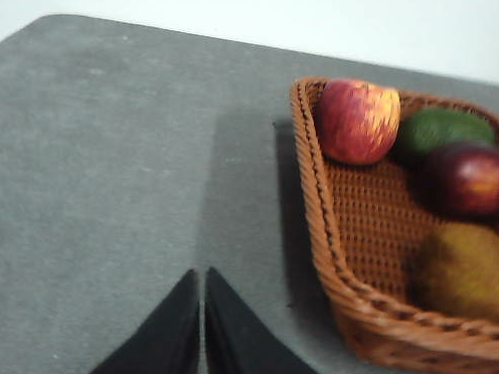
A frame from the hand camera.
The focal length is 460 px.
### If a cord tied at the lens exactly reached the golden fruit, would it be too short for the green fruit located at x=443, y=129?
yes

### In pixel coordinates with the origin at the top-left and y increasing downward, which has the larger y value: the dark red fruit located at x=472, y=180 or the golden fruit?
the golden fruit

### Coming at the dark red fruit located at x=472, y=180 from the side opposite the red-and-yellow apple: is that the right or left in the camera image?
right

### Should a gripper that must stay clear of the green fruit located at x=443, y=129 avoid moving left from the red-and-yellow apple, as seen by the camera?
no

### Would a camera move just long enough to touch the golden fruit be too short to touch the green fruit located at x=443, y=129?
yes

